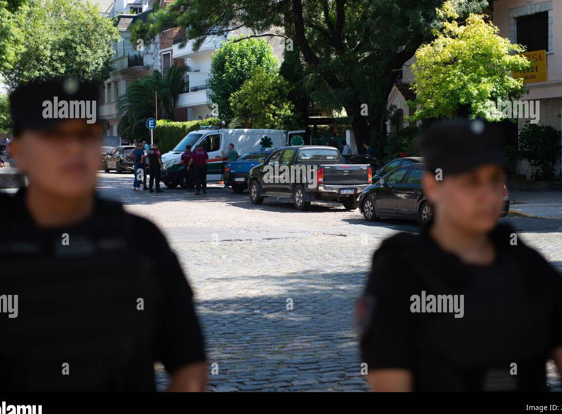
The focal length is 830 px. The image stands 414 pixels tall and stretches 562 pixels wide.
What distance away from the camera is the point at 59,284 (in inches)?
84.2

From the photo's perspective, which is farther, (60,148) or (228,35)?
(228,35)

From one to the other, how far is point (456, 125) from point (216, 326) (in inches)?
241

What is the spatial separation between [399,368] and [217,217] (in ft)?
60.3

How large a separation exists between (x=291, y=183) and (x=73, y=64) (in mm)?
42417

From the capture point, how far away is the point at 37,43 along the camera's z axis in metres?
44.1

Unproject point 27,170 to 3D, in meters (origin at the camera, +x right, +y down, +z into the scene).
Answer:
(-0.67, -0.10, 2.21)

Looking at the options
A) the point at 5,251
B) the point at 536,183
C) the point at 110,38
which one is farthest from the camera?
the point at 110,38

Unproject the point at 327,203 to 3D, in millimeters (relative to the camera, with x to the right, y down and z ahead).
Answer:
(1443, -108, 25548)

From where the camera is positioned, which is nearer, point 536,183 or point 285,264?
point 285,264

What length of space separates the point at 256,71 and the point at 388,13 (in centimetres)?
1420

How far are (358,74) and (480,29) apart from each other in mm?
5590

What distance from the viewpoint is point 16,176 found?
2363mm

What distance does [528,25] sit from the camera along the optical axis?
29413mm

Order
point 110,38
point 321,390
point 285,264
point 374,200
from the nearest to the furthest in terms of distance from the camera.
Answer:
point 321,390 → point 285,264 → point 374,200 → point 110,38

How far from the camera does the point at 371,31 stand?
2886 centimetres

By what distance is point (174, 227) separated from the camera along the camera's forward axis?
60.2 ft

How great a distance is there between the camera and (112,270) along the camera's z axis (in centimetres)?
216

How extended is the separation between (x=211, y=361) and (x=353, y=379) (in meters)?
1.29

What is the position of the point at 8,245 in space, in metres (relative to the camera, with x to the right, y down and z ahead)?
(-0.70, 0.10, 2.14)

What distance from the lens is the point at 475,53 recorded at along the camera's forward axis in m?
24.5

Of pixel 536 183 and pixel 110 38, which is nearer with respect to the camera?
pixel 536 183

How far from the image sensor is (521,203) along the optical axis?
23.3 meters
